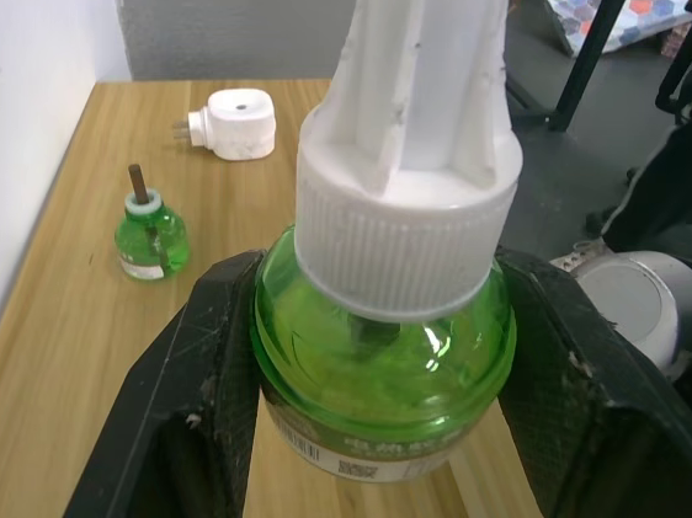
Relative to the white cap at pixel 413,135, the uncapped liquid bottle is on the left in the image.
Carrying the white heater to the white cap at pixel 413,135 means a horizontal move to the right in the frame.
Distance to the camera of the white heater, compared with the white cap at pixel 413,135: farther.
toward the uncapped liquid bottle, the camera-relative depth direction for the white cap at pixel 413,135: farther
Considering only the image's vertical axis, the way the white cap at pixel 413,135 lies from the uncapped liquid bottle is up.
